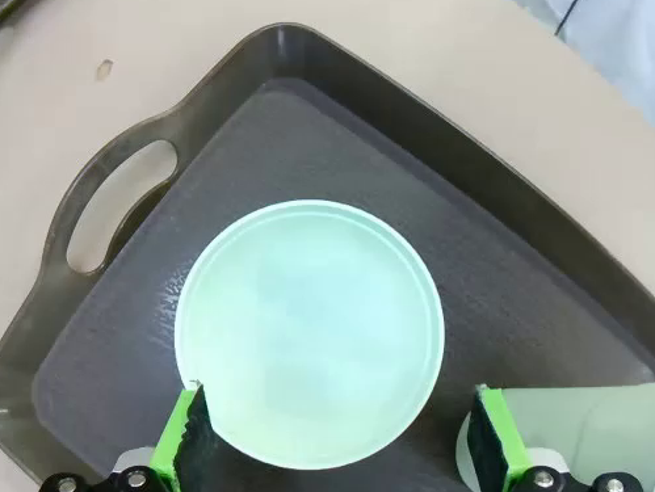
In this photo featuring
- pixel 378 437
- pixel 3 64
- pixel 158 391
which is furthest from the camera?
pixel 3 64

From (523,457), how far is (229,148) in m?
0.215

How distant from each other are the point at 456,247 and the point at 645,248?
15.4cm

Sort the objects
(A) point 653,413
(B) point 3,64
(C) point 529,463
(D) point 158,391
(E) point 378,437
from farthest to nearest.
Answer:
(B) point 3,64 > (D) point 158,391 > (E) point 378,437 > (A) point 653,413 > (C) point 529,463

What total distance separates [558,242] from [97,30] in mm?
321

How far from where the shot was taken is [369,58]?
28.3 centimetres

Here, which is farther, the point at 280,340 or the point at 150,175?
the point at 150,175

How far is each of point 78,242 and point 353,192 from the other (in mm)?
154

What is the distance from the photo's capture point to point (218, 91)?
248mm

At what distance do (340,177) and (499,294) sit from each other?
11.2 centimetres

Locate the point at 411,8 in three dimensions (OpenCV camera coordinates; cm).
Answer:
(5.7, -16.5, 29.8)

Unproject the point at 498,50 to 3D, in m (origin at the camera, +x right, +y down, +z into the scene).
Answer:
(0.119, -0.138, 0.301)

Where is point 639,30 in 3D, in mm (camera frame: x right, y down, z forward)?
(521, -368, 621)

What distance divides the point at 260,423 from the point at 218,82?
177mm

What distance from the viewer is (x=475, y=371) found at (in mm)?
249

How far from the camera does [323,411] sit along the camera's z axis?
0.196 m

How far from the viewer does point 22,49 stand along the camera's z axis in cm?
26.0

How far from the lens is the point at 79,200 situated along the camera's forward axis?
0.221m

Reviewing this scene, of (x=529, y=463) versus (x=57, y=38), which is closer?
(x=529, y=463)

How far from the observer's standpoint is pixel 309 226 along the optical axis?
20.2 cm

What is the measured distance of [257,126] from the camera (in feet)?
0.853

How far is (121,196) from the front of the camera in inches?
9.68

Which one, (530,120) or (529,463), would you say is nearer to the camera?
(529,463)
